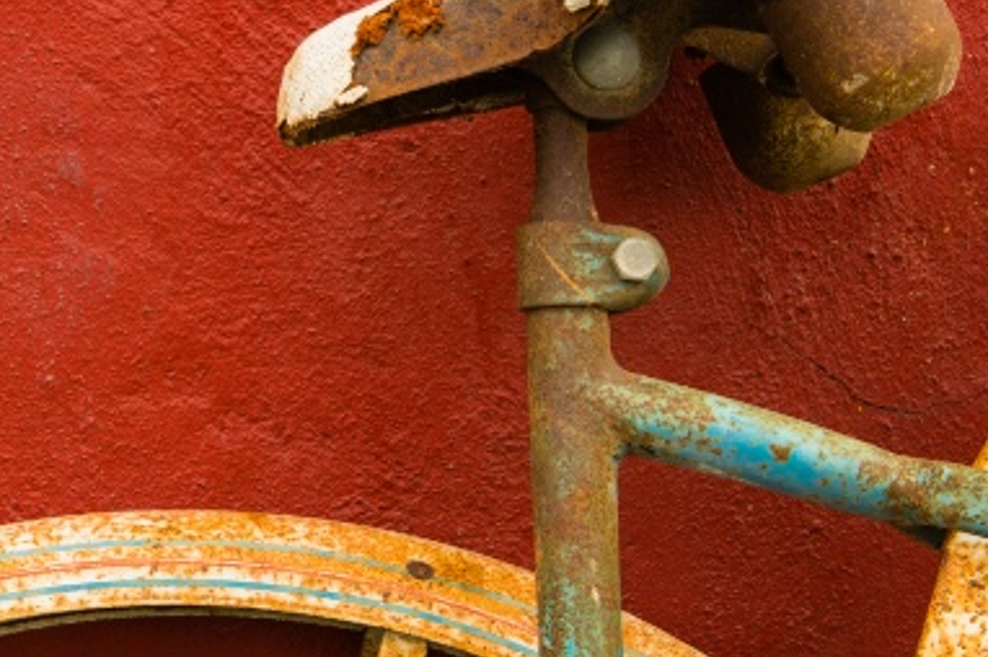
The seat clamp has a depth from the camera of 3.6 ft.
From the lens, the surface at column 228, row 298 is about 4.1 ft away.
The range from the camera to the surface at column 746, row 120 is 3.9 ft.
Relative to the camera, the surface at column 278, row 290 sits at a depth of 4.1 ft.
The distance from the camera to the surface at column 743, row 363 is 4.1 ft.
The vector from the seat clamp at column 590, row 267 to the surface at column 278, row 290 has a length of 0.6 ft.
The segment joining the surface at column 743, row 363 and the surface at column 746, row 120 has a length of 0.4 ft.
